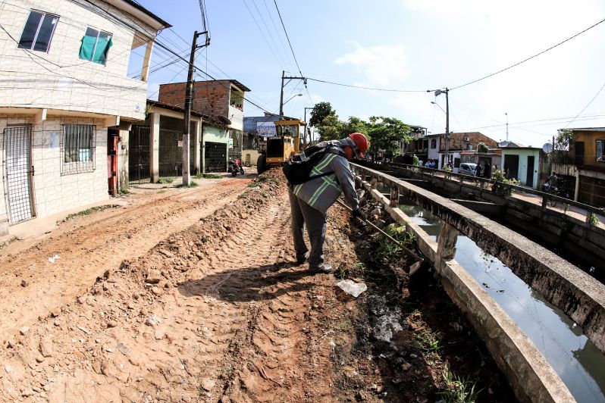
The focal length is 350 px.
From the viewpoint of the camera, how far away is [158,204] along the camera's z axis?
32.9 feet

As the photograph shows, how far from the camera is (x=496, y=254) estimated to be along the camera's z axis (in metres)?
2.40

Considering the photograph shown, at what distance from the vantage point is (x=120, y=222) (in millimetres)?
7710

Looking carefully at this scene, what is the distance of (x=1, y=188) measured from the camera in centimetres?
719

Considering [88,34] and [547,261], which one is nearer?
[547,261]

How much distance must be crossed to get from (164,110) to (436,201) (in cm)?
1577

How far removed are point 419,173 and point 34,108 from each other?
704 inches

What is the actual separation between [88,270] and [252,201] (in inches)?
181

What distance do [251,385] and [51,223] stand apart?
7534 millimetres

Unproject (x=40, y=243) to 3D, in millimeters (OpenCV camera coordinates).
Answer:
(-4691, 754, 6296)

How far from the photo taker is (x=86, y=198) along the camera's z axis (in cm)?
1004

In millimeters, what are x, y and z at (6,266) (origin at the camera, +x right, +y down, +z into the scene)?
(-4269, 935, 5069)

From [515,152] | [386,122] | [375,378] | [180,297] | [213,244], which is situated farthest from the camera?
[386,122]

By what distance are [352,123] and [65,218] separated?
35673mm

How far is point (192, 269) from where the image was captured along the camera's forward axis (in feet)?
14.5

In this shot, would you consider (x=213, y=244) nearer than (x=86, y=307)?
No

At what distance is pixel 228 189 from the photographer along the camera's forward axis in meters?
14.1

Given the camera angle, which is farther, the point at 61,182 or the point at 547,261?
the point at 61,182

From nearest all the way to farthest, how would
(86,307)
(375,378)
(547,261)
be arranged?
(547,261)
(375,378)
(86,307)

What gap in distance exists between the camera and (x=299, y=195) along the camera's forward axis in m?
4.25

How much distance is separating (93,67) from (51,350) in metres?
9.21

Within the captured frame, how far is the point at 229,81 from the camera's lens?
25.8 meters

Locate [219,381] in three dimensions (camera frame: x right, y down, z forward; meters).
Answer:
(-0.60, 1.31, 2.55)
